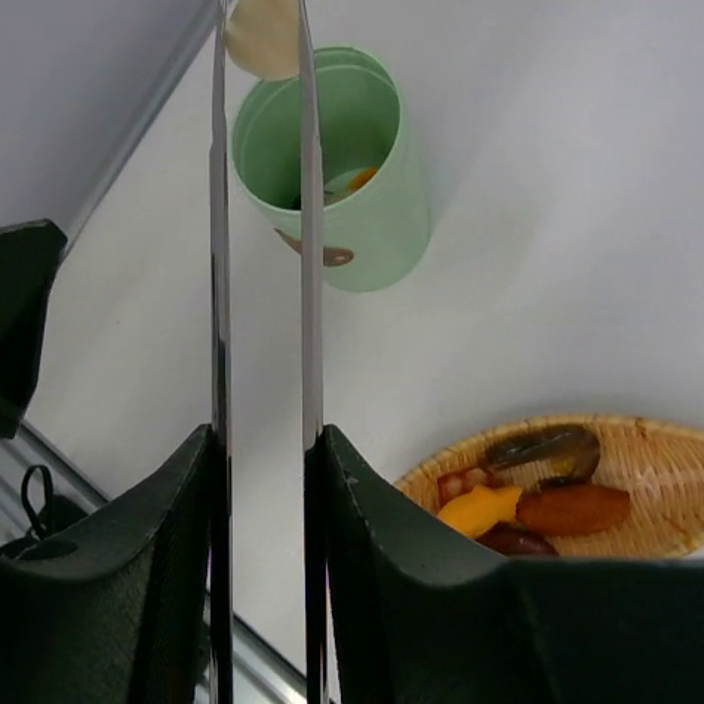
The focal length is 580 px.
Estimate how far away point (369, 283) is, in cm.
44.3
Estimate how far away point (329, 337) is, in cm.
46.5
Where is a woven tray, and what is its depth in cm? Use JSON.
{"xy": [688, 477], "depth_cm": 35.6}
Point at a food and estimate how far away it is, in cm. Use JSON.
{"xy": [580, 510], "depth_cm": 37.0}
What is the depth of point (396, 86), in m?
0.31
